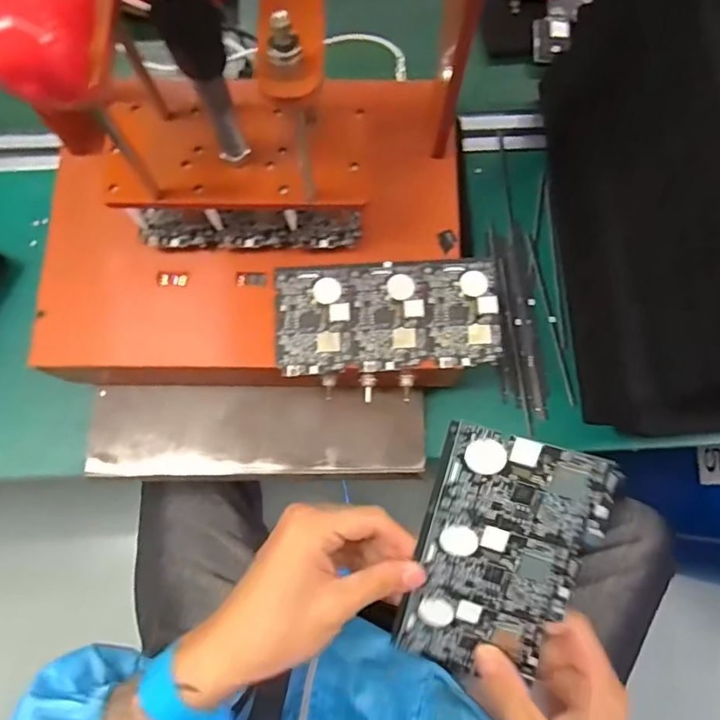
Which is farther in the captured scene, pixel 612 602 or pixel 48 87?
pixel 612 602

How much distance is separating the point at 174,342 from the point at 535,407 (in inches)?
11.93

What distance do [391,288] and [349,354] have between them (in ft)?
0.199

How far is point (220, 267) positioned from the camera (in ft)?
1.325

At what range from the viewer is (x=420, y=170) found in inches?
16.61

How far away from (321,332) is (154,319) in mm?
128

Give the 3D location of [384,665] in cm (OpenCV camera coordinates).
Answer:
(2.2, 26.6, 44.3)

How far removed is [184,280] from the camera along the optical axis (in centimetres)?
40.4

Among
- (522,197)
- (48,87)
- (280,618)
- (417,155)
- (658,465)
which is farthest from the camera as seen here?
(658,465)

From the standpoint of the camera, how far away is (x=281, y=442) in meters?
0.430

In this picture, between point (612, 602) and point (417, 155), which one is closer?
point (417, 155)

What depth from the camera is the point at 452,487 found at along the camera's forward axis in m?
0.271

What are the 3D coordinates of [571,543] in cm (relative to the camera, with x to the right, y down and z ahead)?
(10.9, 9.4, 26.3)

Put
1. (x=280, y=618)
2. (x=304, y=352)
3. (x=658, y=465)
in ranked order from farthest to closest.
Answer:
(x=658, y=465), (x=304, y=352), (x=280, y=618)

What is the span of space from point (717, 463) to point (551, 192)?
17.58 inches

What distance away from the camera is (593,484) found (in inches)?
9.78

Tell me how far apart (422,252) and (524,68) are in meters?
0.301

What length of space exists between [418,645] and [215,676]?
12.2 cm

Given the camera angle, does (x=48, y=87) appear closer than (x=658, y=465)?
Yes

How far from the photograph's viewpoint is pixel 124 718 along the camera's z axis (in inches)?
10.65

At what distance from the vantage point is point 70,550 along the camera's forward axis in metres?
1.687

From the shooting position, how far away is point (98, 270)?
0.405m

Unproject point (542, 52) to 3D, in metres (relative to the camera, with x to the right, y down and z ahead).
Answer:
(0.193, -0.325, 0.557)
